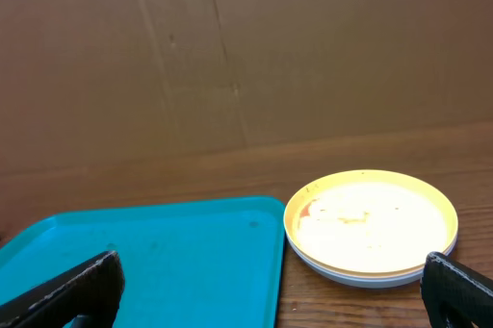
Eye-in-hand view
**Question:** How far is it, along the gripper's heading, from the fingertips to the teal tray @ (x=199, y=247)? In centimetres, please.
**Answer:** 23.6 centimetres.

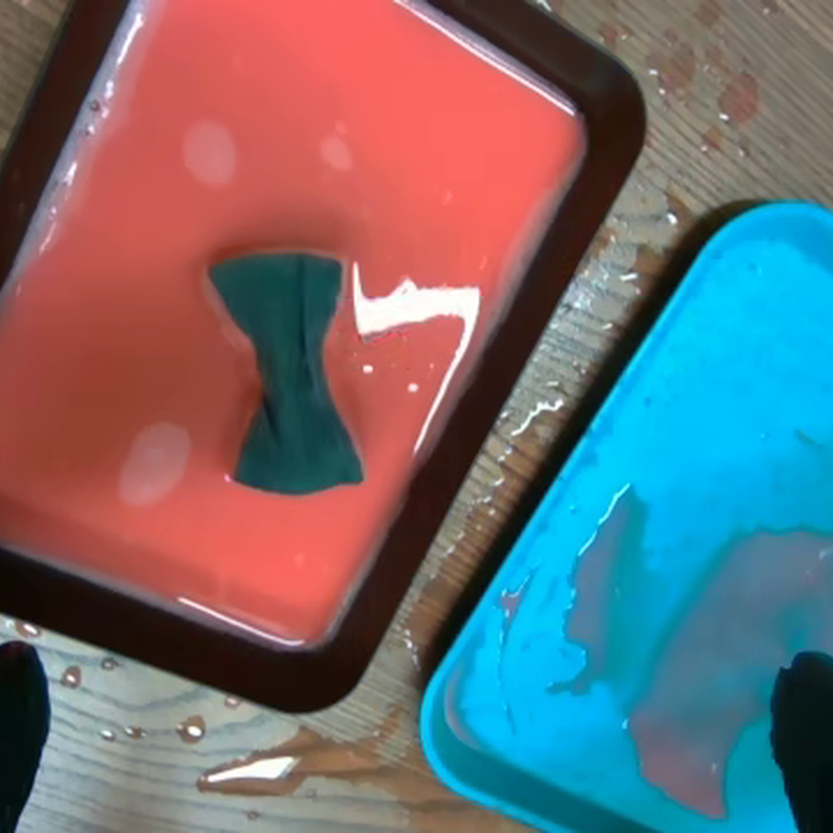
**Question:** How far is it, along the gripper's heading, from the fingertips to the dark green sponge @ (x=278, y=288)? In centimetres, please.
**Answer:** 18.6 centimetres.

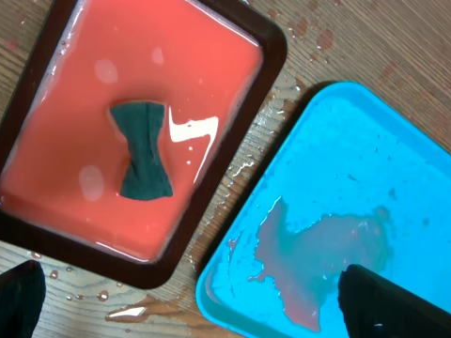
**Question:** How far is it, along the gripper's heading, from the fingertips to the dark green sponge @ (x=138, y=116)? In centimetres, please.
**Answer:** 18.6 centimetres.

